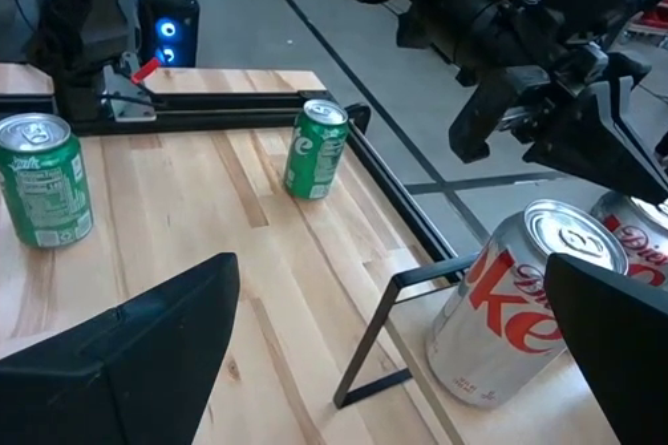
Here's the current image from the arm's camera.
What is the length of the green can at (36, 148) at its widest or tallest, whichever is longer?
=> I'd say 12.3 centimetres.
Is the white canned beverage at (493, 340) or is the green can at (36, 148) the farther one from the camera?
=> The green can sits farther back.
how far is the green can at (36, 148) from the white canned beverage at (493, 340) in real life
=> It's about 37.5 centimetres.
